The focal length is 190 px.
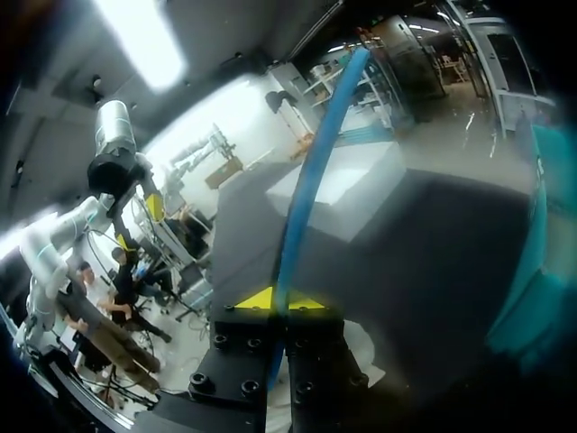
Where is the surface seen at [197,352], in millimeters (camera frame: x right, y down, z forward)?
(-793, 1251, 1330)

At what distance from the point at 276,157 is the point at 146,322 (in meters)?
4.386

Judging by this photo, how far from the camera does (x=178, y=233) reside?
10.322 ft

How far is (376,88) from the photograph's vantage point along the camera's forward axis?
7.578 feet

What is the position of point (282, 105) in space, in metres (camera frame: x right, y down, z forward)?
(0.000, -2.911, 4.270)

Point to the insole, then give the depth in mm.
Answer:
(311,172), 66 mm

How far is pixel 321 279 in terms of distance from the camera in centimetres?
35.4

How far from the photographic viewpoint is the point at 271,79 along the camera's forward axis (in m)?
3.996

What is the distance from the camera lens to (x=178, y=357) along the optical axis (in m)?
1.365

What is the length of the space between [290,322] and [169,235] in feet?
7.146

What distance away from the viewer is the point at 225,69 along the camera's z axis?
11.504 ft

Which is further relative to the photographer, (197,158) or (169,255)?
(197,158)

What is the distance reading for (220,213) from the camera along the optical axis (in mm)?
1358

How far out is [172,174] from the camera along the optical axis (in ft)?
4.106

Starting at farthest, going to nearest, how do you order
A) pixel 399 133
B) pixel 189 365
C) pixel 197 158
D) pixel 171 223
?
1. pixel 171 223
2. pixel 399 133
3. pixel 197 158
4. pixel 189 365

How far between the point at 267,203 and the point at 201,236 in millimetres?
3626

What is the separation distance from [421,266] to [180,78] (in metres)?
4.816

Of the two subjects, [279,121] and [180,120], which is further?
[279,121]
